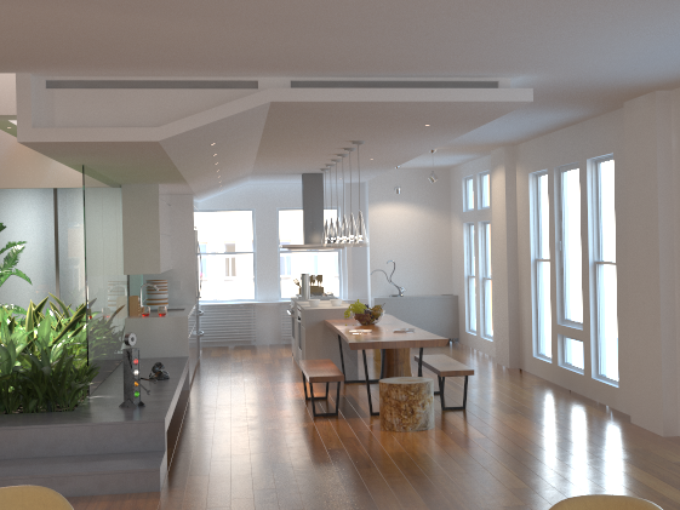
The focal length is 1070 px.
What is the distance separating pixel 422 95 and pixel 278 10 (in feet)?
7.32

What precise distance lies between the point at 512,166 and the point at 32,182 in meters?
5.57

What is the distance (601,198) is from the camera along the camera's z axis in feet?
33.5

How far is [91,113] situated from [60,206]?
548cm

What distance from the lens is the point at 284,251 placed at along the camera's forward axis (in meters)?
17.2

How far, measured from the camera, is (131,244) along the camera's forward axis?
1187cm

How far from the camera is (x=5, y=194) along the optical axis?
40.6 feet

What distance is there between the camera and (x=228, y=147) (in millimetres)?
9358

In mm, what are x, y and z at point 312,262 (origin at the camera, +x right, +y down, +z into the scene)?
(-439, 115, 17275)

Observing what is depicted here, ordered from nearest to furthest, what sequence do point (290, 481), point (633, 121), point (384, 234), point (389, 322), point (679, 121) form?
point (290, 481) < point (679, 121) < point (633, 121) < point (389, 322) < point (384, 234)

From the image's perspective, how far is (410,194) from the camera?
16765 mm

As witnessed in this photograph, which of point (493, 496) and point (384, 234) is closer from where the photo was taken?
point (493, 496)

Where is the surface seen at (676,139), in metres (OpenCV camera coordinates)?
(2.60, -0.89, 8.14)

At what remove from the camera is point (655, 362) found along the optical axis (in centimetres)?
838

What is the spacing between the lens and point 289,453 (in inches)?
320

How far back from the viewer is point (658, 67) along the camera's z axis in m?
7.08

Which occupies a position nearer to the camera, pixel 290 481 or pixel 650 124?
pixel 290 481

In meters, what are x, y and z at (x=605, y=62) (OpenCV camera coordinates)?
(1.72, -1.25, 6.85)

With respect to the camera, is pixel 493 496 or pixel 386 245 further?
pixel 386 245

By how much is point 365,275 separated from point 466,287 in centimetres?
191

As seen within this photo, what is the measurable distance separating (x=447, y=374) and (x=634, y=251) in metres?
2.09

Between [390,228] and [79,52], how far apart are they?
10.7 m

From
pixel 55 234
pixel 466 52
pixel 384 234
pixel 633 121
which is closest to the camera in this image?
pixel 466 52
